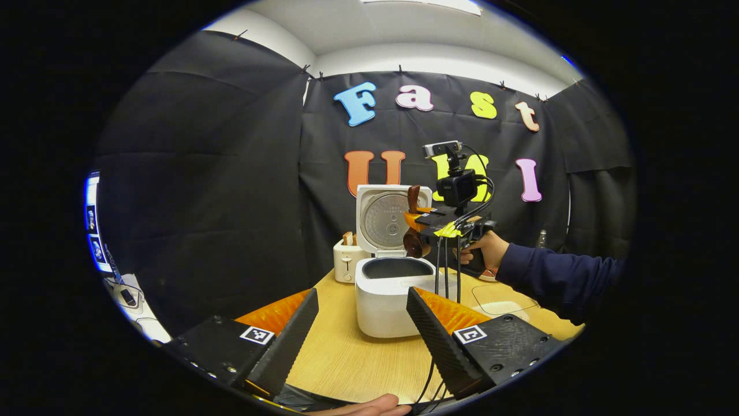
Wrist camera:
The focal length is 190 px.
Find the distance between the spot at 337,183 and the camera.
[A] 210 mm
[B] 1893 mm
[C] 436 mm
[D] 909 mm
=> [D] 909 mm
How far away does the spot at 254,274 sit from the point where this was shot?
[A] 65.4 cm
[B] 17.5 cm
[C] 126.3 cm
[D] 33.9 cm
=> [A] 65.4 cm
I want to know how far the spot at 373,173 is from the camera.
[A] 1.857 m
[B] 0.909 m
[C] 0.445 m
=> [B] 0.909 m
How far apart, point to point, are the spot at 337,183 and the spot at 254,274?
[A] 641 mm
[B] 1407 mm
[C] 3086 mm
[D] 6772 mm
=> [A] 641 mm
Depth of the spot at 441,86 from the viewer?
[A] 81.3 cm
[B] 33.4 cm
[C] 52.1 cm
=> [A] 81.3 cm
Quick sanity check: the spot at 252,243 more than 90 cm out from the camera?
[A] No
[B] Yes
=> [A] No
